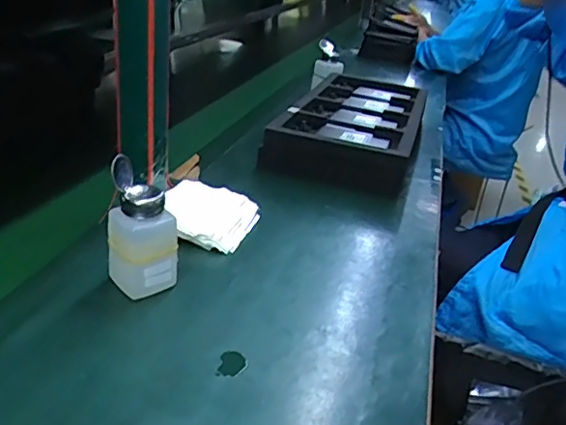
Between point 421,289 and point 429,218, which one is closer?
point 421,289

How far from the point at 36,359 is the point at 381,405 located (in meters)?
0.280

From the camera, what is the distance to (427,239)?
700 millimetres

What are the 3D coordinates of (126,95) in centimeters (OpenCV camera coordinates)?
(-17.1, -12.8, 60.3)

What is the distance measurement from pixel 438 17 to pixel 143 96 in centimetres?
221.4

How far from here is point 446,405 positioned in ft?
2.561

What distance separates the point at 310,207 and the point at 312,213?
25 mm

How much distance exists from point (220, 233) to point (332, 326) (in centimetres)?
17.2

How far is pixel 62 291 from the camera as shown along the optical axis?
525mm

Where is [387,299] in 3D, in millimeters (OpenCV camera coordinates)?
(109, 91, 576)

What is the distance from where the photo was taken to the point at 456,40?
1.406 metres

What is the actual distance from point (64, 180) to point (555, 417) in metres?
0.934

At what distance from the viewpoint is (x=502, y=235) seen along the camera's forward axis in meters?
1.044

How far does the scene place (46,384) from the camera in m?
0.425

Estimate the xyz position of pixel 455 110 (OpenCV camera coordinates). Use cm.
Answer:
(51.3, -30.3, 164.3)

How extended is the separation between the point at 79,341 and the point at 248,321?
0.489ft

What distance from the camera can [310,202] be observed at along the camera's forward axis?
76.5 centimetres

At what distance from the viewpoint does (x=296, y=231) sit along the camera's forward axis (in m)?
0.673

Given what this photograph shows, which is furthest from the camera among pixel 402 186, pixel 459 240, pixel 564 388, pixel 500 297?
pixel 459 240

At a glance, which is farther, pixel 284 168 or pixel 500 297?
pixel 500 297

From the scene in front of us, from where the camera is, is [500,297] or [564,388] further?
[500,297]

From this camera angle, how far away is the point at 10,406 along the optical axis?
40.4 centimetres

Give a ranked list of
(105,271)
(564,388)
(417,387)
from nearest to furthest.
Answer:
(417,387), (105,271), (564,388)
